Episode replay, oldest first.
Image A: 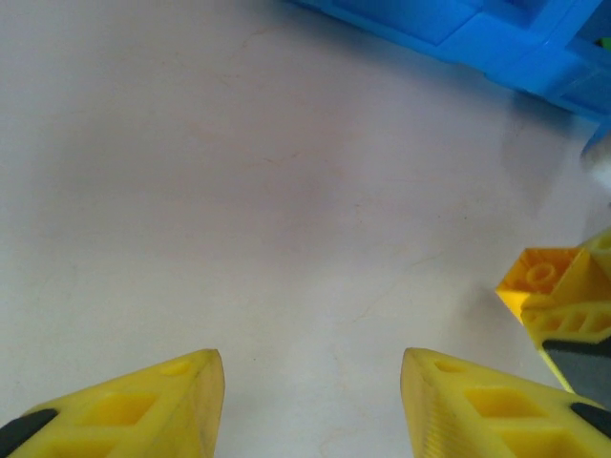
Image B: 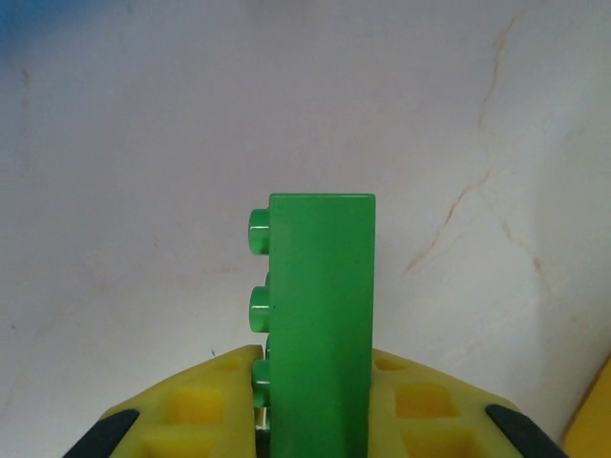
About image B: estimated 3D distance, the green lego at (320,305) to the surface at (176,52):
107 mm.
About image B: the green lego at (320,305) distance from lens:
68 mm.
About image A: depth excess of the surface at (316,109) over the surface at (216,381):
117 mm.
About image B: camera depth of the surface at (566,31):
125 mm.
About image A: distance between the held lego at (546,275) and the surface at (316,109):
145 mm.
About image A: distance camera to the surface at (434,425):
71 mm.
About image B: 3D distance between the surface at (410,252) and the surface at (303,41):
81 mm.
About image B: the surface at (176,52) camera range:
128 mm.
